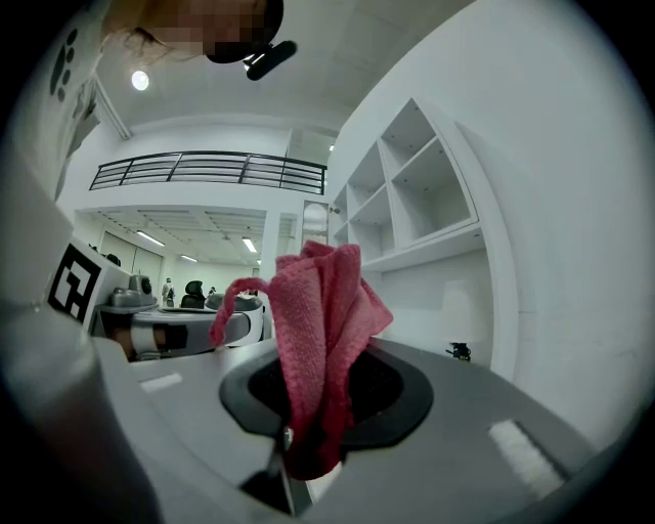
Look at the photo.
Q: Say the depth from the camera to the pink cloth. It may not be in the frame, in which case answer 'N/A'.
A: 7.2 cm
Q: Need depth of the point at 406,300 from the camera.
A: 75.5 cm
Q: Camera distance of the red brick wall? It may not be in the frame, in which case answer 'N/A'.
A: N/A
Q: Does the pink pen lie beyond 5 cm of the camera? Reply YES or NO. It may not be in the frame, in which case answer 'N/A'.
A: N/A
